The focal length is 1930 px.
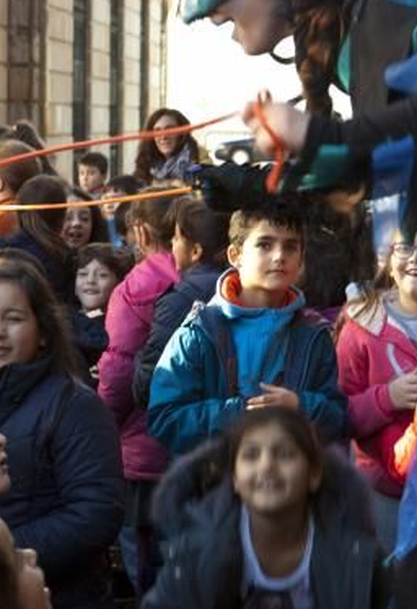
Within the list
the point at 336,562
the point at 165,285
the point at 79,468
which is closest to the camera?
the point at 336,562

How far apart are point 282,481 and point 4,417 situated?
107 centimetres

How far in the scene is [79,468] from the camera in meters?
4.85

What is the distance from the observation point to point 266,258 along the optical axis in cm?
542

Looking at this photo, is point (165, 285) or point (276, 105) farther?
point (165, 285)

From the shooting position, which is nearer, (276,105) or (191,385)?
(276,105)

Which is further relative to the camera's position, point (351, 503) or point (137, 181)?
point (137, 181)

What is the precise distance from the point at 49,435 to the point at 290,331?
2.91 feet

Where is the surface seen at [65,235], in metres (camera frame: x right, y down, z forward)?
(-0.61, -0.30, 8.30)

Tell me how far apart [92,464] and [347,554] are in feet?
3.20

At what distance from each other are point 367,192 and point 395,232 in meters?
0.11

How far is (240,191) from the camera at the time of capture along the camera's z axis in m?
3.62

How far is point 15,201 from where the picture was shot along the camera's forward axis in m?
7.43

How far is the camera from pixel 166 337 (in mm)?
6105

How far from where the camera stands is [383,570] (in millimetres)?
4074

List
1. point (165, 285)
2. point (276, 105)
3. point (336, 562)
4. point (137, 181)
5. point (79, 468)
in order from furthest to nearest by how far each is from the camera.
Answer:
point (137, 181) → point (165, 285) → point (79, 468) → point (336, 562) → point (276, 105)

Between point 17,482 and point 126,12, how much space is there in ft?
94.5

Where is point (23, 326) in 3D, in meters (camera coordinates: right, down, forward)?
(-0.48, 0.06, 5.05)

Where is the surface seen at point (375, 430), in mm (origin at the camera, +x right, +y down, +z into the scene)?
(493, 372, 5708)

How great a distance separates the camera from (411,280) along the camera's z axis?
5923mm

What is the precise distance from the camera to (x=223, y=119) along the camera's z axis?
339 centimetres

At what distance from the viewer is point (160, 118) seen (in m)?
10.1

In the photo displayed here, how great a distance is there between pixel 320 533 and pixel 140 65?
1274 inches
